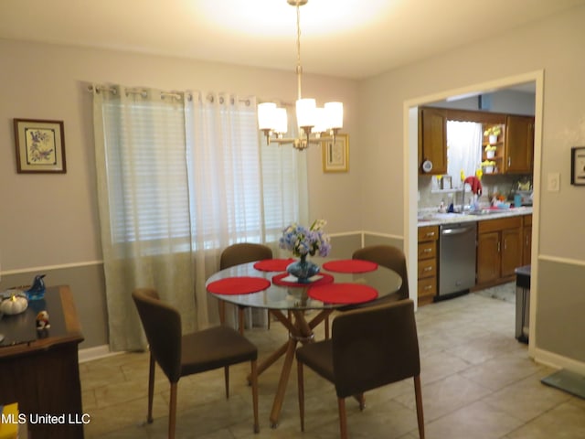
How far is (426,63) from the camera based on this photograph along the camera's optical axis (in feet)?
12.0

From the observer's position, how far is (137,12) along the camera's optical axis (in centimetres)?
252

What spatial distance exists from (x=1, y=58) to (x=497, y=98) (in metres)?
5.16

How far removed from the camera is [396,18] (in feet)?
8.83

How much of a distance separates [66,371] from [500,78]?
3260mm

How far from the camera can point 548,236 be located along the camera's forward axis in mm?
2902

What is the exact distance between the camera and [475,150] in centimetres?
554

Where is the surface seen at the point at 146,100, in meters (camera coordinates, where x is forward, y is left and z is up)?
(3.29, 1.14, 0.93)

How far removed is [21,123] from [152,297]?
172 centimetres

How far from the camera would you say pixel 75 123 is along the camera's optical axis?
10.2ft

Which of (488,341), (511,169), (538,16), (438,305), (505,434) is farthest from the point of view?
(511,169)

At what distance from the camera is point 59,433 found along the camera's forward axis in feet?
5.70

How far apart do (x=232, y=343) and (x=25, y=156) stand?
201 centimetres

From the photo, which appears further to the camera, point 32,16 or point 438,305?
point 438,305

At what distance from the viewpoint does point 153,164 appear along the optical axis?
3.35m

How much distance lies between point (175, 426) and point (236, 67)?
2.86 m

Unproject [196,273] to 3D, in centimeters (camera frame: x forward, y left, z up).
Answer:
(360, 82, -47)

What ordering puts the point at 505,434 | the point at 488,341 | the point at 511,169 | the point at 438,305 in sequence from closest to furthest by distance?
1. the point at 505,434
2. the point at 488,341
3. the point at 438,305
4. the point at 511,169

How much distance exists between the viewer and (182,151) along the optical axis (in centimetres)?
346

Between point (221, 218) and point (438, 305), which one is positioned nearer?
point (221, 218)

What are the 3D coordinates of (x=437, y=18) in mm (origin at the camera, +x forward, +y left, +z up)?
(2721, -936, 1296)

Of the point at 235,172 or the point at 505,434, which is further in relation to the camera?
the point at 235,172

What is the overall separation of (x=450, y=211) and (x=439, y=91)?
82.5 inches
